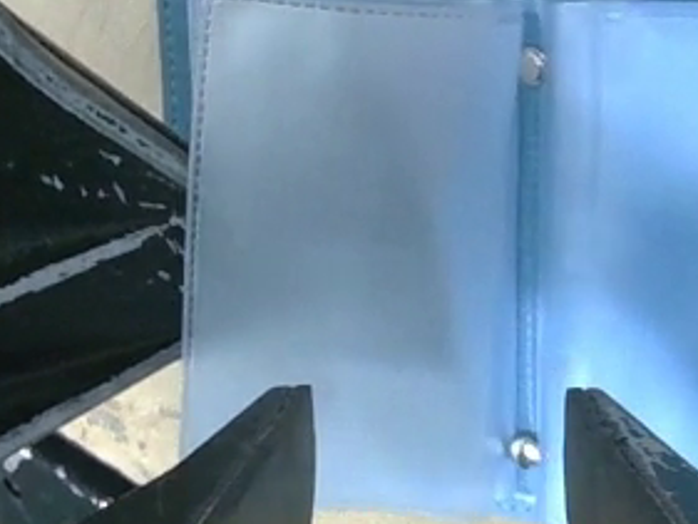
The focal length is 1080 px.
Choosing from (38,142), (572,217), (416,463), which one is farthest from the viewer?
(416,463)

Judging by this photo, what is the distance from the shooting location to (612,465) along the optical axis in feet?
0.353

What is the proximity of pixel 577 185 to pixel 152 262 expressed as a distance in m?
0.069

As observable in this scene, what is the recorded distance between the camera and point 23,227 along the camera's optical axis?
15.2 cm

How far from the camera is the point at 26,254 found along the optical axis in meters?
0.153

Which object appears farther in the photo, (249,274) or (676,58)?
(249,274)

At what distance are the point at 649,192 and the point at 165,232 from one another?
76mm

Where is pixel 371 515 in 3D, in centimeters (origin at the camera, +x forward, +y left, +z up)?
(23.2, -0.5, -5.4)

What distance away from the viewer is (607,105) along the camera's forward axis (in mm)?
171

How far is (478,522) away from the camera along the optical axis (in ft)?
0.715

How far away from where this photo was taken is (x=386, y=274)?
0.191 m

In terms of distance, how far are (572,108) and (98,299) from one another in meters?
0.080

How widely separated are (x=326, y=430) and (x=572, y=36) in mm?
84

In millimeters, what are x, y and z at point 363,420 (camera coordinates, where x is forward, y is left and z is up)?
(200, -3, -29)

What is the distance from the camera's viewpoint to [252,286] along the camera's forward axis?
19.4cm

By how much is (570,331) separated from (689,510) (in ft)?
0.300

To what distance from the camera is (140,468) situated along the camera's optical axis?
0.265 m

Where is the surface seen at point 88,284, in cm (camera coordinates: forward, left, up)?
(16.2, 3.8, -0.3)

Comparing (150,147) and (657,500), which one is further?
(150,147)

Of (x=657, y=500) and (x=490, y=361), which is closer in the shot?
(x=657, y=500)

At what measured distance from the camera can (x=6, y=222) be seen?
0.492 ft

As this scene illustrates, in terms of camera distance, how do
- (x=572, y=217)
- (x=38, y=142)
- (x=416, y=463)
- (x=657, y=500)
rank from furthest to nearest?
(x=416, y=463)
(x=572, y=217)
(x=38, y=142)
(x=657, y=500)
